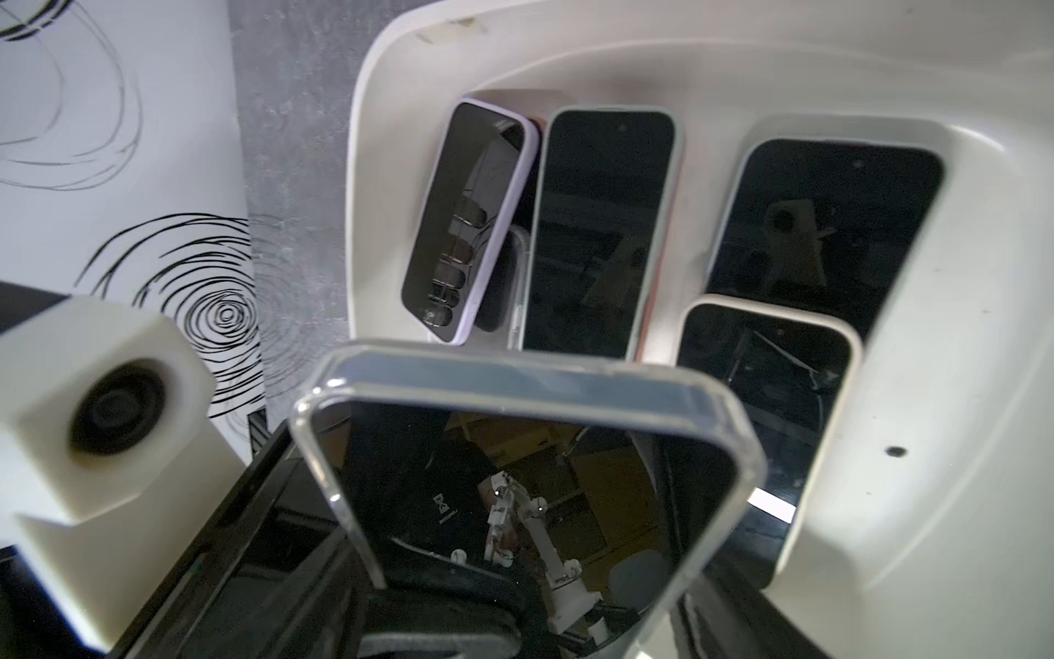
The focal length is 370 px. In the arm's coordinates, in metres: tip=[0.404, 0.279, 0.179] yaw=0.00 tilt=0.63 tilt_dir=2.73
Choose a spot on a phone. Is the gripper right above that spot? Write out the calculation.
Phone: pixel (612, 149)
Where the gripper would land: (668, 365)
Gap right in the image ≈ -0.032 m
Gap up in the image ≈ 0.114 m
Image right, in the arm's axes = (cos(yaw), sin(yaw)) = (cos(0.00), sin(0.00)) = (1.000, 0.000)
Image up, in the arm's axes = (-sin(yaw), cos(yaw)) = (0.000, 1.000)
Move = gap right × image right + gap up × image up = -0.032 × (1.000, 0.000) + 0.114 × (0.000, 1.000) = (-0.032, 0.114) m
Target = tip + move = (0.404, 0.279) + (-0.032, 0.114) = (0.372, 0.393) m
Length of the move = √((-0.032)² + 0.114²) = 0.118 m
Lined up (within 0.02 m)? 0.118 ≥ 0.02, so no
